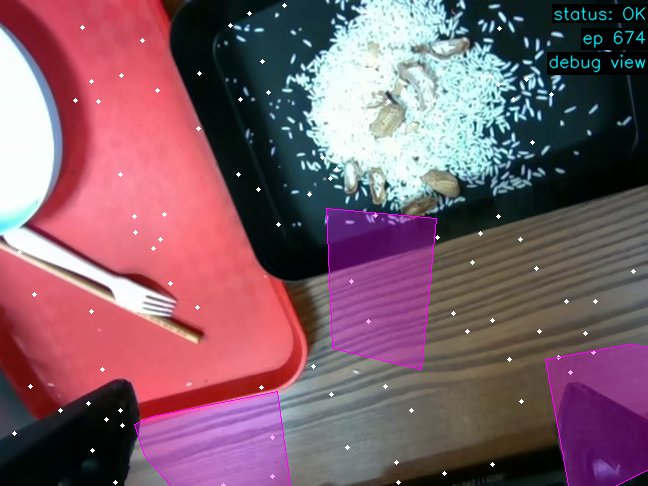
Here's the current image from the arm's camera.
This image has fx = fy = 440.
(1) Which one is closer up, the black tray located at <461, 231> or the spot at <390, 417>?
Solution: I'd say the black tray located at <461, 231>.
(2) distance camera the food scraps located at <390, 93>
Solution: About 28.4 cm from the camera.
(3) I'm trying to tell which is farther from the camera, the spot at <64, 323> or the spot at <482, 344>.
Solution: Probably the spot at <64, 323>.
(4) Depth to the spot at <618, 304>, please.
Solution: 30.2 cm.
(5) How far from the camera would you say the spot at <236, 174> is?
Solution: 30.7 cm.
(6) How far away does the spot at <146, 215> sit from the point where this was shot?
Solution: I'd estimate 35.7 cm.
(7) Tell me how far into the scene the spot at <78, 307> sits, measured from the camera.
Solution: I'd say 40.0 cm.
